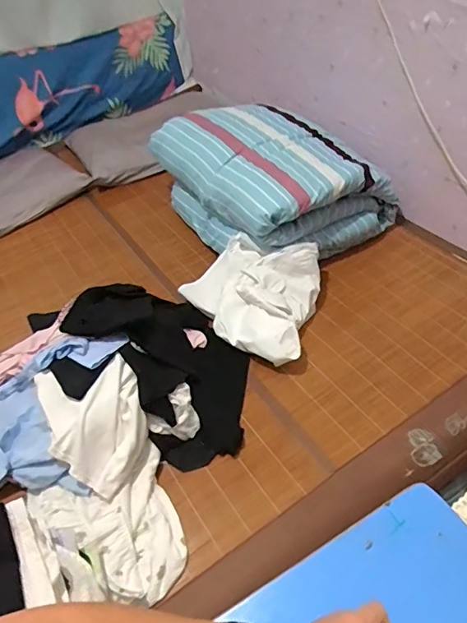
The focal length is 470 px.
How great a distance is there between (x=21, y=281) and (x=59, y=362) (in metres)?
0.587

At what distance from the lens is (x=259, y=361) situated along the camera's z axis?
118.3 centimetres

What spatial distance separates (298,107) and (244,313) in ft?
3.120

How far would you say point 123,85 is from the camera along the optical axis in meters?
2.072

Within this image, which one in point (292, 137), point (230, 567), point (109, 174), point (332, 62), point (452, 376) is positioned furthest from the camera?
point (109, 174)

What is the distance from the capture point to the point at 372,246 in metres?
1.440

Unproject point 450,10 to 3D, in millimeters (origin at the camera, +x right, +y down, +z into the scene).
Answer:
(525, -730, 1131)

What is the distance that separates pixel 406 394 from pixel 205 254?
2.523ft

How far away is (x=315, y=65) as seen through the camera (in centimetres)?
159.0

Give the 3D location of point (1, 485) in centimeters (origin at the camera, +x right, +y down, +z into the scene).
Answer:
(-47.4, 35.5, 95.3)

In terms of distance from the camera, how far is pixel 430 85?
50.05 inches

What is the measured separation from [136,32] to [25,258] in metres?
1.102

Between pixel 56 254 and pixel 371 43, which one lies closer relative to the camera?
pixel 371 43

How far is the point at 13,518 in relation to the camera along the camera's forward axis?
0.675 meters

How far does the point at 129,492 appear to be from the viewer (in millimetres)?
922

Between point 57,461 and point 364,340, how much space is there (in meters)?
0.765

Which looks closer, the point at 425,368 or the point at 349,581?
the point at 349,581

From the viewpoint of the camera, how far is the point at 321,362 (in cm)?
116.3

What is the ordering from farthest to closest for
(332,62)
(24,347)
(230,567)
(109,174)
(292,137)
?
(109,174)
(332,62)
(292,137)
(24,347)
(230,567)

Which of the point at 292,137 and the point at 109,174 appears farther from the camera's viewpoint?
the point at 109,174

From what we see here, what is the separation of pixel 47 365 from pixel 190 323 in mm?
393

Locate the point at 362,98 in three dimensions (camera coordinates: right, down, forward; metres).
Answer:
(0.418, -0.693, 1.517)

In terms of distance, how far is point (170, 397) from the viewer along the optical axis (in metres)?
0.993
